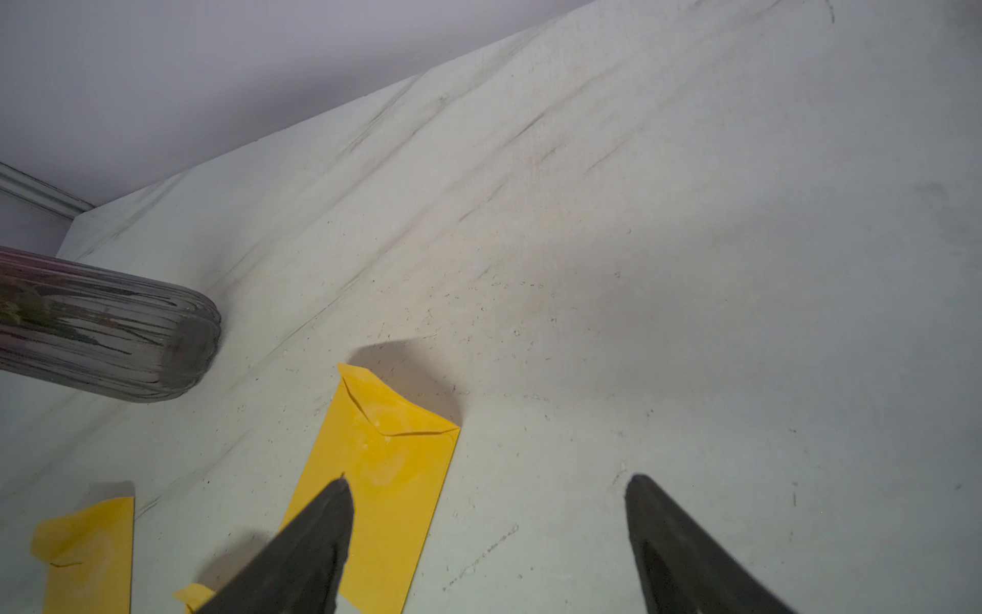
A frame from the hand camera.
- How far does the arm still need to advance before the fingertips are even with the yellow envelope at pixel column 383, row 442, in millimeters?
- 107 mm
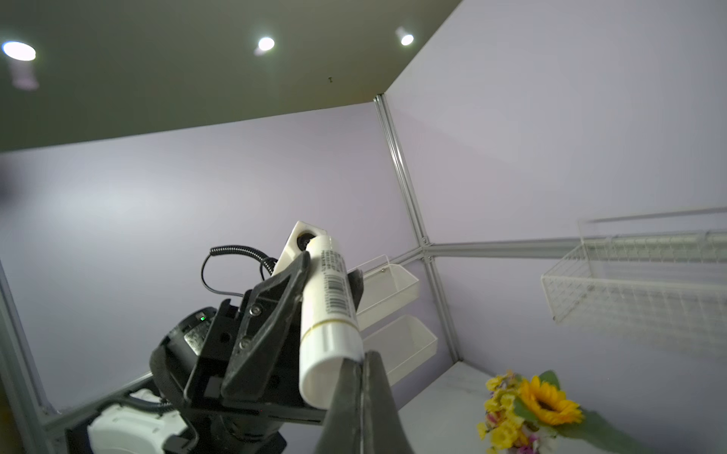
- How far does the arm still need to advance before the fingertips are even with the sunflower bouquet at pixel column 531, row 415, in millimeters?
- 137 mm
